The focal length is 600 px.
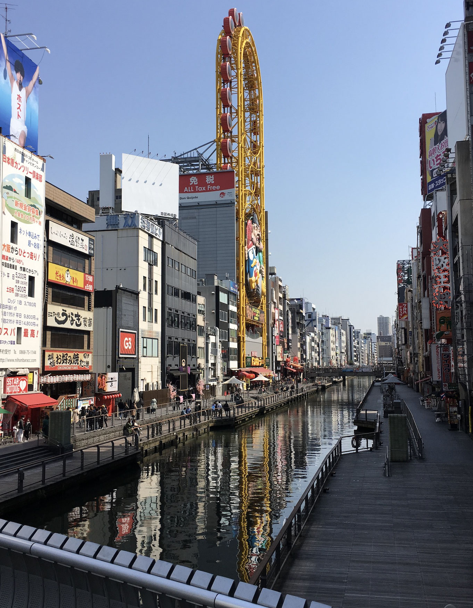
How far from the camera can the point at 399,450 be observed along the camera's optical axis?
3012 cm

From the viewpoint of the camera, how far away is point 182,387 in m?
77.8

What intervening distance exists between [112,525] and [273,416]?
52292 millimetres

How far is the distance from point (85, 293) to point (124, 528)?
32.3 metres

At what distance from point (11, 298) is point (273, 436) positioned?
2751cm

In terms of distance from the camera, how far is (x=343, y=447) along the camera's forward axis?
151 ft

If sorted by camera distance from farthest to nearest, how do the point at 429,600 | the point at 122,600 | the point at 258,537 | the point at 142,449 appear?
1. the point at 142,449
2. the point at 258,537
3. the point at 429,600
4. the point at 122,600

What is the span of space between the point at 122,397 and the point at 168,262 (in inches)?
784

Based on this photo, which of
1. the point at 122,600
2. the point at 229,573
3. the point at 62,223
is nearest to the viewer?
the point at 122,600

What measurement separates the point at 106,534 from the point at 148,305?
45.5 metres

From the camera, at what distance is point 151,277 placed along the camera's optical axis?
6906cm

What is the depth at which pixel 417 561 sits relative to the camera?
50.5 feet

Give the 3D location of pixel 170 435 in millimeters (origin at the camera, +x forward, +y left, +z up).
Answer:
(47474, 5175, -10380)

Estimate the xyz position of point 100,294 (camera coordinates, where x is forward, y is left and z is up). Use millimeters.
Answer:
(60301, 13738, 989)

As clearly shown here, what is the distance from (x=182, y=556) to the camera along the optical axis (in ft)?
69.3

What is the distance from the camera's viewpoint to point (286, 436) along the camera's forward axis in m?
56.3

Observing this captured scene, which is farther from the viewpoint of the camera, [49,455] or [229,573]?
[49,455]

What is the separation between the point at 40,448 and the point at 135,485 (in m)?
5.85

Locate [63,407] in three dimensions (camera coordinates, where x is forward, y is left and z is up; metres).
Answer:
(45.22, 13.06, -7.82)

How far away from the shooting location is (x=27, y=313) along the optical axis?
42891 mm

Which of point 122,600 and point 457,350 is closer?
point 122,600

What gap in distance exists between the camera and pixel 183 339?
3144 inches
